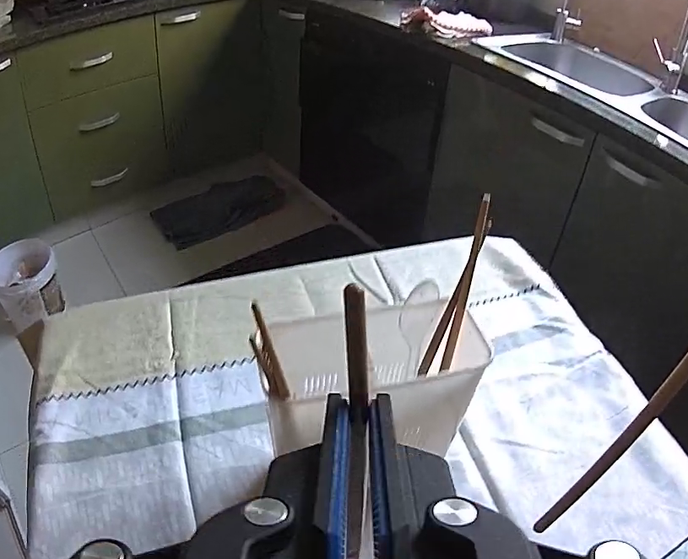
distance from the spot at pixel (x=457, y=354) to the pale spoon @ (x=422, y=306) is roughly 4.2 centimetres
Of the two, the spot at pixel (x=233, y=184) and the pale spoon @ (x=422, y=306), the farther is the spot at pixel (x=233, y=184).
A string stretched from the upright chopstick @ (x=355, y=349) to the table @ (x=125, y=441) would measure 39.0 centimetres.
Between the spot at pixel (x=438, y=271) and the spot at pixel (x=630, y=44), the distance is 111.3 centimetres.
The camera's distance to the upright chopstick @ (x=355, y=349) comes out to 12.7 centimetres.
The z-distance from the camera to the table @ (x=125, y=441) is 43.2 centimetres.
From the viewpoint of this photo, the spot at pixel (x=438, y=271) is 63.1 centimetres away.
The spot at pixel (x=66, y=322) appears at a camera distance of 53.1 centimetres.
